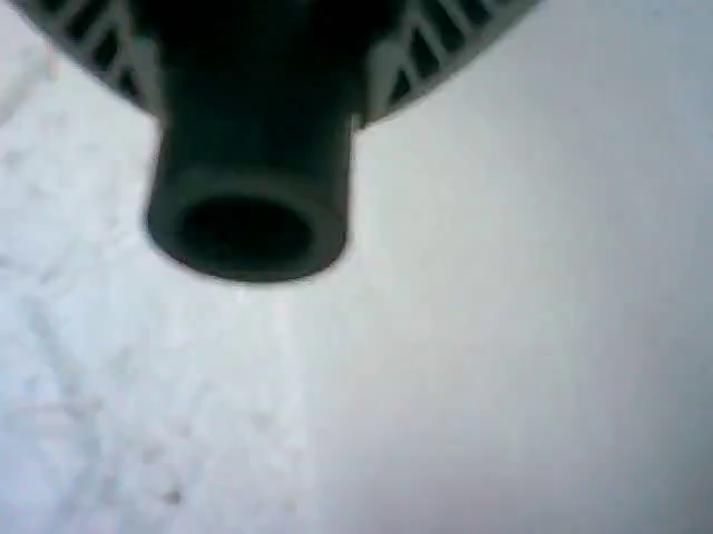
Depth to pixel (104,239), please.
approx. 20.6 cm
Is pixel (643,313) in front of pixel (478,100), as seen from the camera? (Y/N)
N
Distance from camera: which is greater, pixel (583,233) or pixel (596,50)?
pixel (583,233)
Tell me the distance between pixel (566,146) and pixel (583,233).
approx. 3.7 cm
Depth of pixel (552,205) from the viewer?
approx. 19.6 cm
